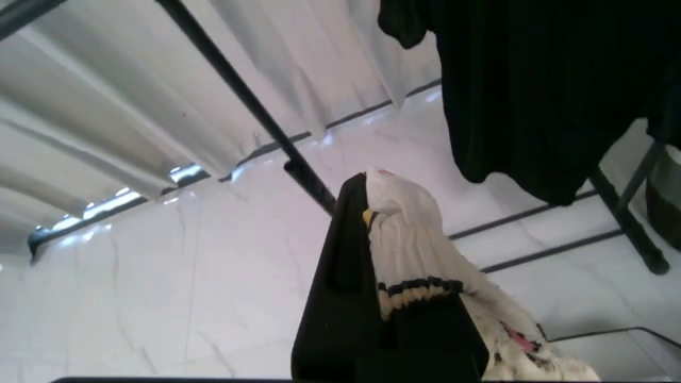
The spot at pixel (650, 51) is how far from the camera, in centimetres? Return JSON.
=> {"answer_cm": 38.6}
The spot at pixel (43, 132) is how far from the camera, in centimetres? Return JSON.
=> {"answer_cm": 141.1}
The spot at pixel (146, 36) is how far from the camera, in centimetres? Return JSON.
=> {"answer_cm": 119.7}
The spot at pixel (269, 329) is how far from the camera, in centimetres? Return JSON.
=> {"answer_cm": 131.2}
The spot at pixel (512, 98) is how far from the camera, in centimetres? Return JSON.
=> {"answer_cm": 58.5}
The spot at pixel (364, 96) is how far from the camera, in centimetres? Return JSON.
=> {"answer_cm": 159.6}
